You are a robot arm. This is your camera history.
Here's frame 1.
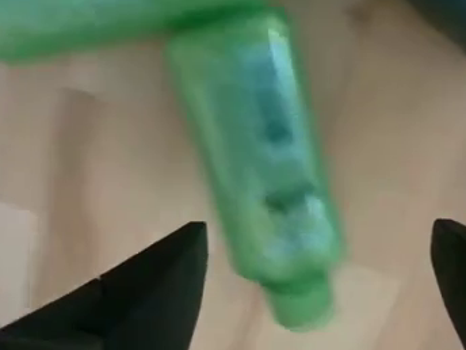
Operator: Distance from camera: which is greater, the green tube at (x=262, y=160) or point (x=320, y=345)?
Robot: point (x=320, y=345)
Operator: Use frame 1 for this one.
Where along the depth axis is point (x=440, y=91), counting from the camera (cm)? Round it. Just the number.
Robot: 14
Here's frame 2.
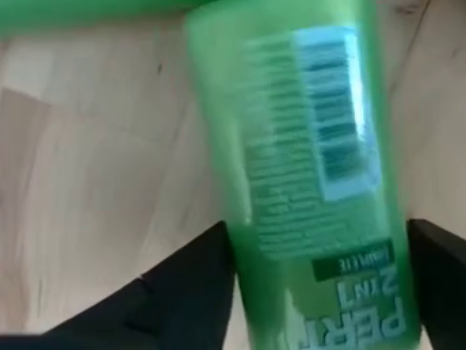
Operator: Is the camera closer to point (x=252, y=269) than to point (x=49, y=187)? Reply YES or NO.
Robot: YES
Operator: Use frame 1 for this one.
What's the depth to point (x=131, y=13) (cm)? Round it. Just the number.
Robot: 12
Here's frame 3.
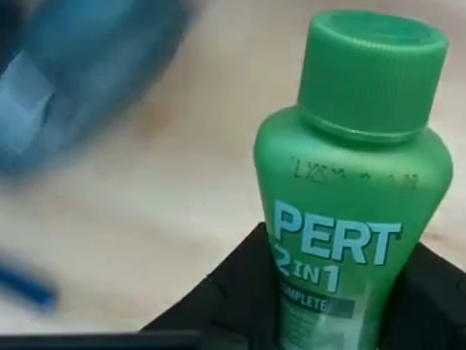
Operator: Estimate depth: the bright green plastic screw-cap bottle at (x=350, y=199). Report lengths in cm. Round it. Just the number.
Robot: 7
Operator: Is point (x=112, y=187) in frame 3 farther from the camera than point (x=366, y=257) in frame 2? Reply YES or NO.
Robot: YES
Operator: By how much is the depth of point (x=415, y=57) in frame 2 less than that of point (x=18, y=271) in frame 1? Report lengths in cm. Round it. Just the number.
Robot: 8
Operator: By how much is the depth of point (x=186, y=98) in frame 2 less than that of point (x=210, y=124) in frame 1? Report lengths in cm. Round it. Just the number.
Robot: 3
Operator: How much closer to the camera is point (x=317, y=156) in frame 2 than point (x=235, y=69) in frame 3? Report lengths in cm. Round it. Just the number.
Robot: 11
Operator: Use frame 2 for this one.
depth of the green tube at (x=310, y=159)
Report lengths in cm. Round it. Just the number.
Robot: 7
